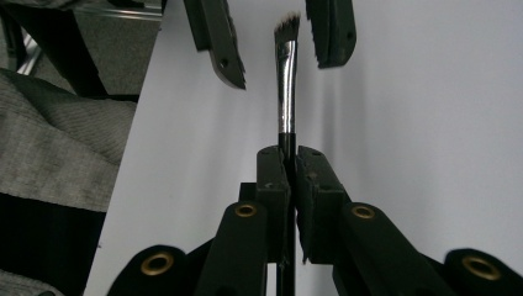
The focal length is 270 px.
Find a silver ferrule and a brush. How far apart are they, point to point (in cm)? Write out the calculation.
Silver ferrule: at (285, 48), depth ≈ 9.6 cm
Brush: at (285, 31), depth ≈ 9.8 cm
Offset in the image plane ≈ 0.7 cm
Depth offset = 9.8 − 9.6 = 0.2 cm
Straight-line distance = √(offset in the image plane² + depth offset²) = √(0.7² + 0.2²) = 0.7 cm
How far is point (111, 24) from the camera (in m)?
1.15
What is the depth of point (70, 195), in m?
0.26
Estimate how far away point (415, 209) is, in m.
0.20
